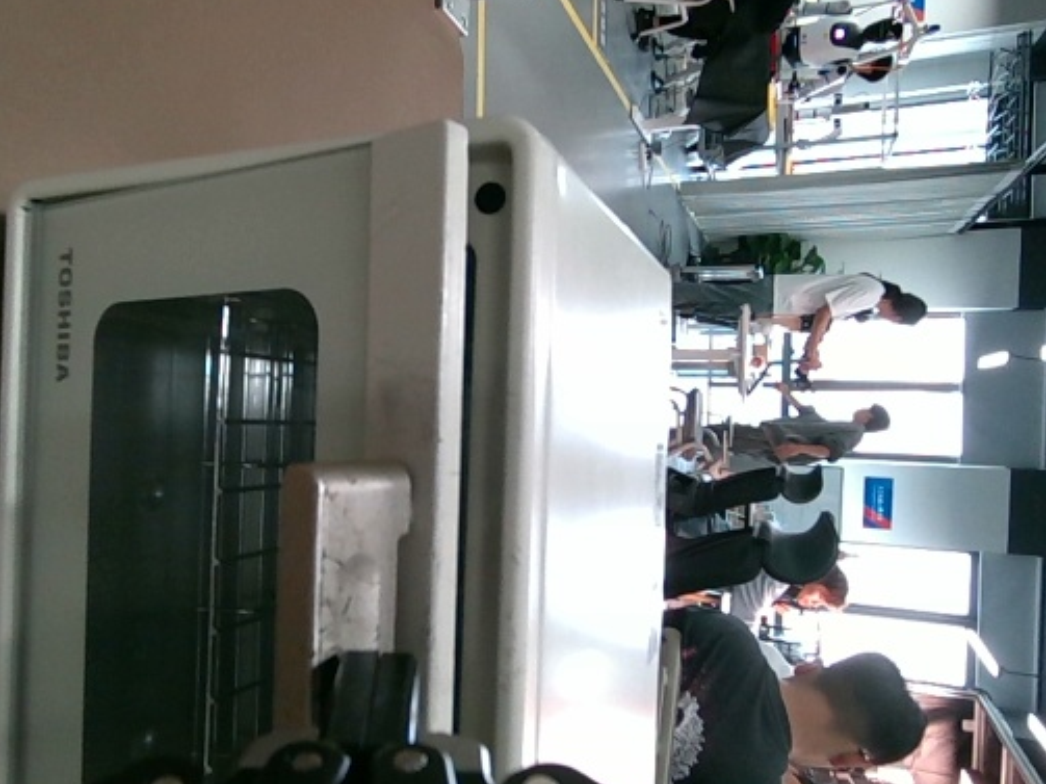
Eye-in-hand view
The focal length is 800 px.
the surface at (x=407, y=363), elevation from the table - 7.2 inches.
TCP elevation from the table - 7.5 inches.
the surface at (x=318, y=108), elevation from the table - 0.0 inches.
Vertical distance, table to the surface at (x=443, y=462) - 7.6 inches.
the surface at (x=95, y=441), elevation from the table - 2.4 inches.
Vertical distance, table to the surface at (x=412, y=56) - 0.0 inches.
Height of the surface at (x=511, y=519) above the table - 8.0 inches.
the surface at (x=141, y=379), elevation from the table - 3.0 inches.
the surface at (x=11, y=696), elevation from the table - 1.3 inches.
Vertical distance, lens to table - 10.4 inches.
